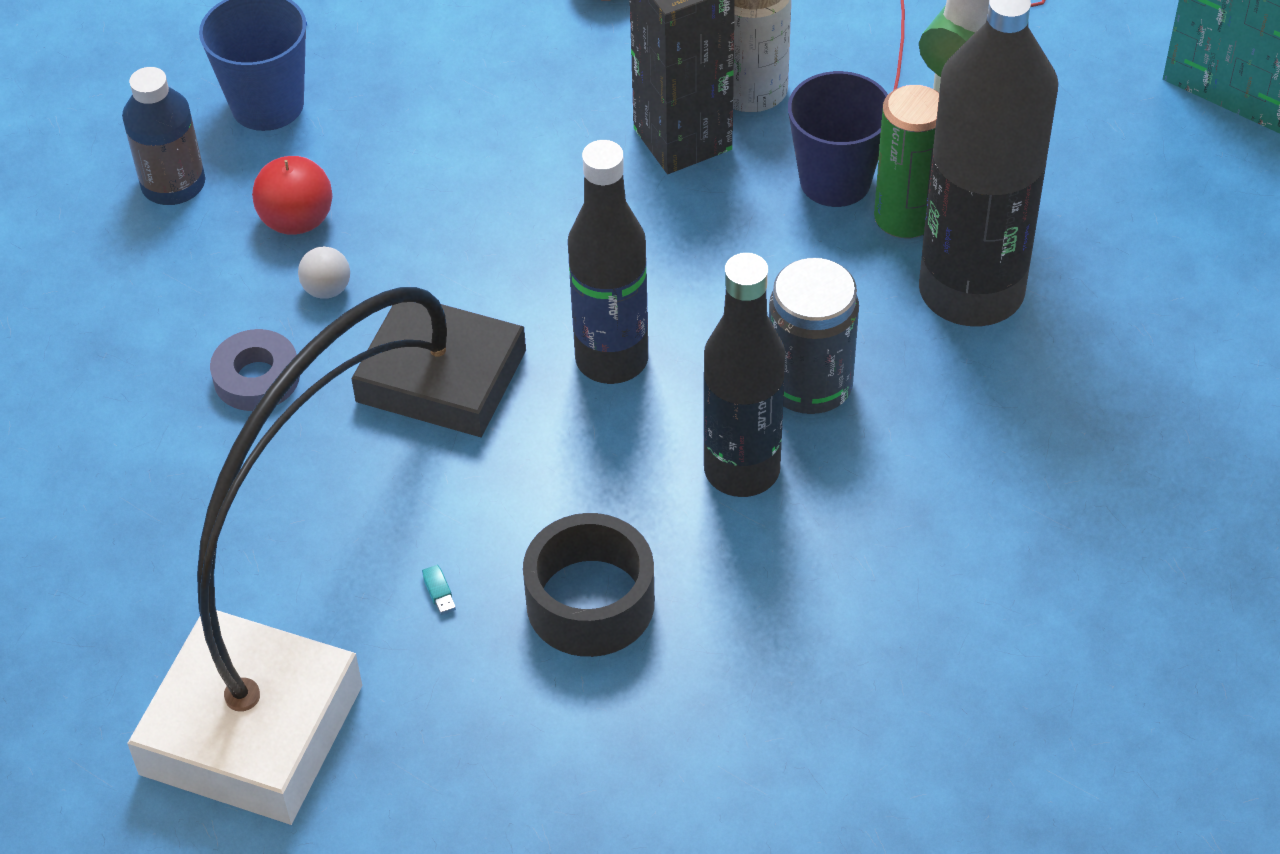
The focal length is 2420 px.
<question>Depth to the bottle near (987,170), please. (in feet)</question>
<answer>6.0 feet</answer>
<question>Could you estimate how far the cup near (836,135) is from the camera in feet?</question>
<answer>6.8 feet</answer>
<question>How far is it from the bottle near (987,170) over to the cup near (836,135) in feet?</question>
<answer>0.9 feet</answer>
<question>Of point (492,49) and point (419,605), which has the smaller depth?</question>
<answer>point (419,605)</answer>
<question>distance camera point (537,618)
(in feet)</question>
<answer>5.8 feet</answer>
<question>For this image, is point (313,191) less than 3.7 feet away from the camera?</question>
<answer>no</answer>
<question>how far away is point (224,454) from point (747,462)
(in feet)</question>
<answer>1.4 feet</answer>
<question>How much distance separates the camera from point (261,678) in feet?</question>
<answer>5.7 feet</answer>
